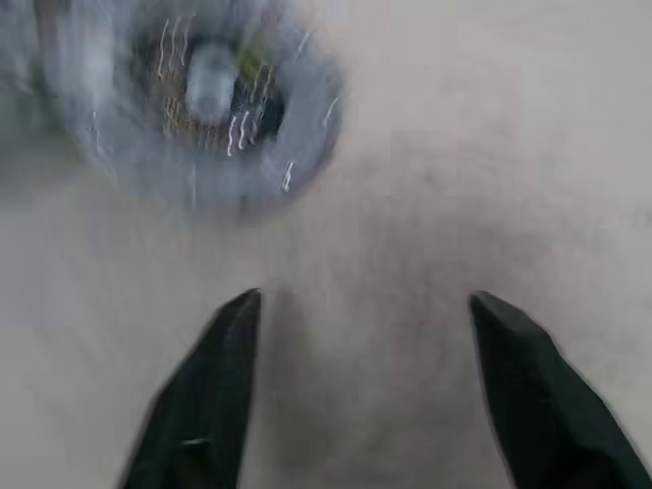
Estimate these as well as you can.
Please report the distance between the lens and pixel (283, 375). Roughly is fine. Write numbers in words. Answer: eleven centimetres
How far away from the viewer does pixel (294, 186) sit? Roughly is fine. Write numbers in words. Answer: twelve centimetres
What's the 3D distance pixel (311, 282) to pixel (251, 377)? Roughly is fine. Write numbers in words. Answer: three centimetres
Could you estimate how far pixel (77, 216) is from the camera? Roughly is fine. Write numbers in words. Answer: eleven centimetres
